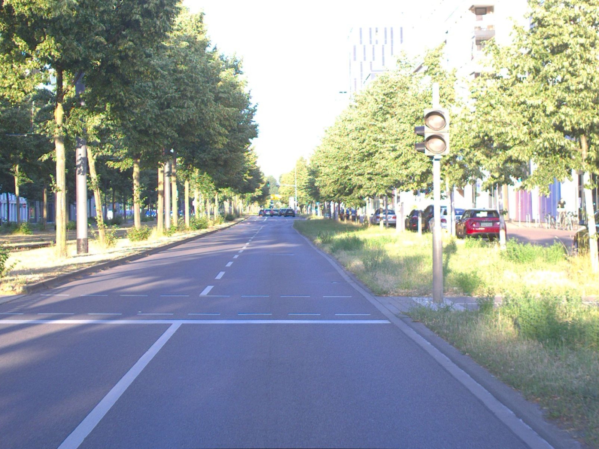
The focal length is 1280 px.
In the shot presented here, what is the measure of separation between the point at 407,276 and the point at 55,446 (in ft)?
61.8

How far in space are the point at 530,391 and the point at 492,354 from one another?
2.48 m

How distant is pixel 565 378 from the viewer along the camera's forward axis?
34.4ft

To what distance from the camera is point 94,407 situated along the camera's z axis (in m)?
9.82

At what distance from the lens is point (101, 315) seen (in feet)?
60.2

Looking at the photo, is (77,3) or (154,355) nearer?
(154,355)

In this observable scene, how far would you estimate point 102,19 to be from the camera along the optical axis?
26.8 meters

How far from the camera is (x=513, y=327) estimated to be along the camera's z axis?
47.4 ft

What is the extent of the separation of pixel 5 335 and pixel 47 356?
7.21 ft

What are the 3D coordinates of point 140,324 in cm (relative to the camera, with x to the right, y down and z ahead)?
(-211, 132, 1703)

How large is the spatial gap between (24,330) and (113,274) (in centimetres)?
1369

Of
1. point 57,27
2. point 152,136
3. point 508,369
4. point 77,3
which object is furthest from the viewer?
point 152,136

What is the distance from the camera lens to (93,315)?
18447 millimetres

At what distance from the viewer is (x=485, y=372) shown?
11646mm

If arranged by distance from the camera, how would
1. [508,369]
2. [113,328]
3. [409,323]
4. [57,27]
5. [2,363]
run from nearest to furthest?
1. [508,369]
2. [2,363]
3. [113,328]
4. [409,323]
5. [57,27]

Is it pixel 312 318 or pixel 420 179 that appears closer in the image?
pixel 312 318

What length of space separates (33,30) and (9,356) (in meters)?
14.2

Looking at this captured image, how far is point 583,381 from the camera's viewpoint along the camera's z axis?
10.5 metres

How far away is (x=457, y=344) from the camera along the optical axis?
45.9ft

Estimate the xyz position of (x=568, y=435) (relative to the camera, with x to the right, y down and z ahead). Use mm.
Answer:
(1743, 1363, 8353)

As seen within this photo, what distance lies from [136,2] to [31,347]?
65.3ft

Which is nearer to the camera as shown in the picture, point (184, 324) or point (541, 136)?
point (184, 324)

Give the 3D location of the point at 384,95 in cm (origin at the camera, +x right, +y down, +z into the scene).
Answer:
(497, -745, 7478)
